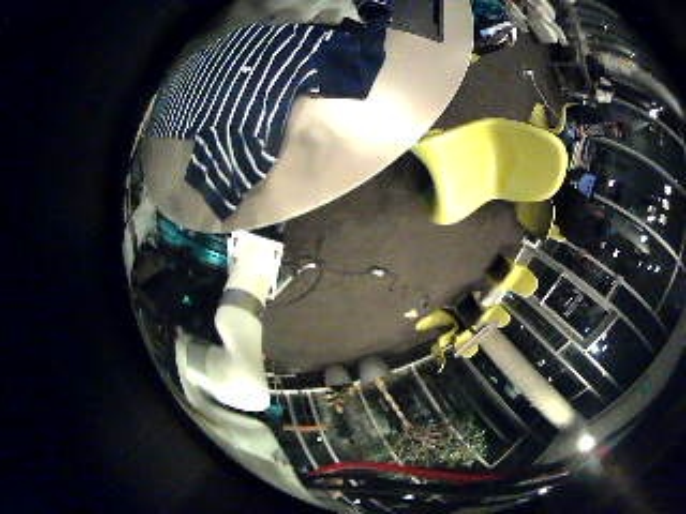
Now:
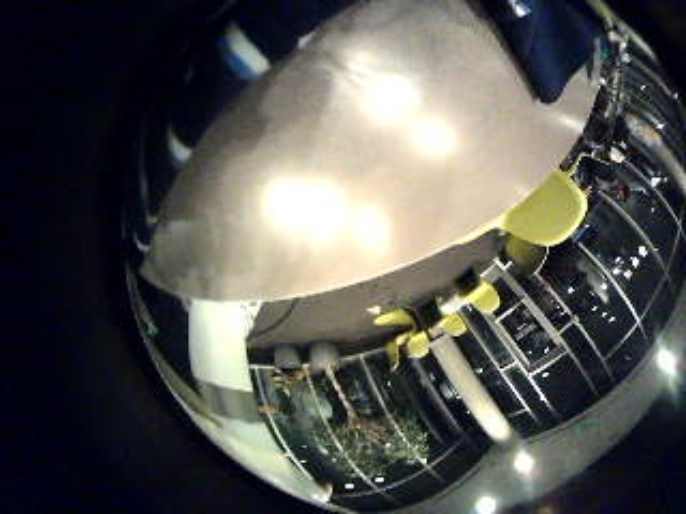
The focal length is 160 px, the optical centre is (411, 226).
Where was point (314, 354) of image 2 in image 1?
[362, 370]
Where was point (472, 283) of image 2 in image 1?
[505, 270]
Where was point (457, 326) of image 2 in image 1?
[501, 317]
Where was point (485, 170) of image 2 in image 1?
[348, 140]
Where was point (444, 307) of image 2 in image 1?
[485, 301]
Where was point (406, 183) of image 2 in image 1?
[313, 156]
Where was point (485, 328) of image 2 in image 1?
[531, 313]
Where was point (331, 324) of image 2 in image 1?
[373, 335]
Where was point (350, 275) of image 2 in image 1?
[308, 200]
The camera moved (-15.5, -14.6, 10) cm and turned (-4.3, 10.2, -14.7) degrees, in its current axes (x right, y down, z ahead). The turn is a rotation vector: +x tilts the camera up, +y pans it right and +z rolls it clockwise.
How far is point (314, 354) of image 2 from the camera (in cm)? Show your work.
Match in image 1: (362, 370)
Lens distortion: too large to triangulate
Estimated depth ≈ 180.7 cm
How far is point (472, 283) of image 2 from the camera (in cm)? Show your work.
Match in image 1: (505, 270)
Lens distortion: too large to triangulate
Estimated depth ≈ 246.2 cm
